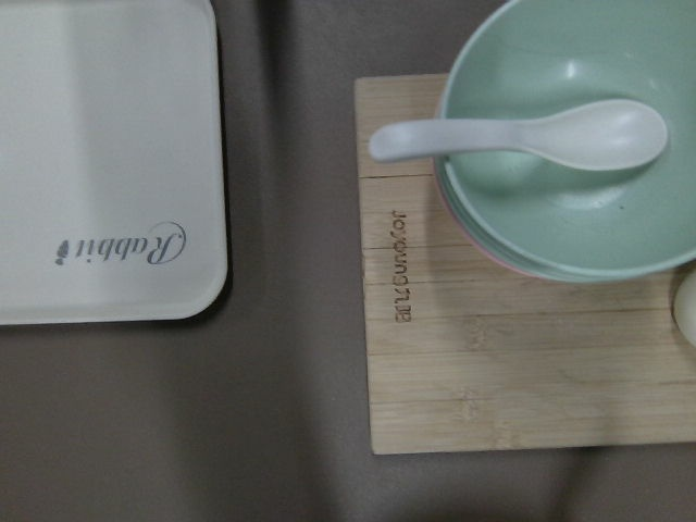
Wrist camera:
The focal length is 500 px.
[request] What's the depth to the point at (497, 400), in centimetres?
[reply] It's roughly 32.1 centimetres from the lens.
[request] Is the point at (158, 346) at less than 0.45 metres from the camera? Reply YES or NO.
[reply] YES
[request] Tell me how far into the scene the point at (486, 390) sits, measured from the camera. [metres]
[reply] About 0.320 metres from the camera.
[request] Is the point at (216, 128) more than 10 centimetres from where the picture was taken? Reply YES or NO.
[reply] YES
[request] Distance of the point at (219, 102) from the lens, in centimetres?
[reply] It's 32.9 centimetres away.
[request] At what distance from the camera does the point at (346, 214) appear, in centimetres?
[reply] Estimated at 33.0 centimetres.
